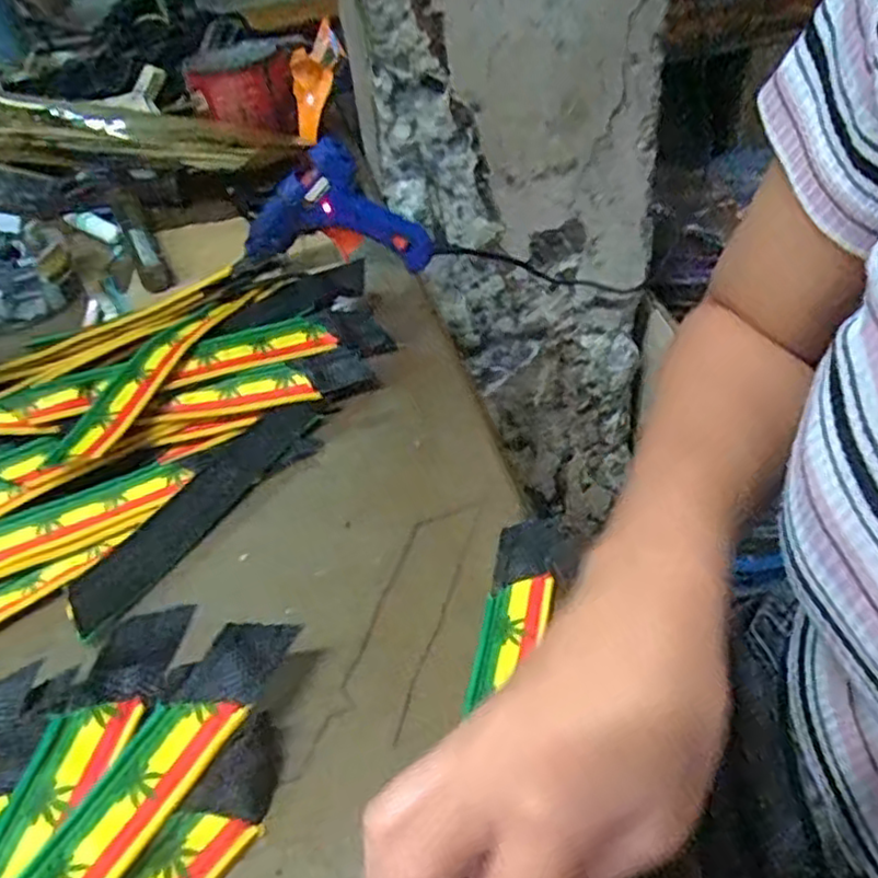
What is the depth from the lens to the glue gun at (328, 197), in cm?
51.6
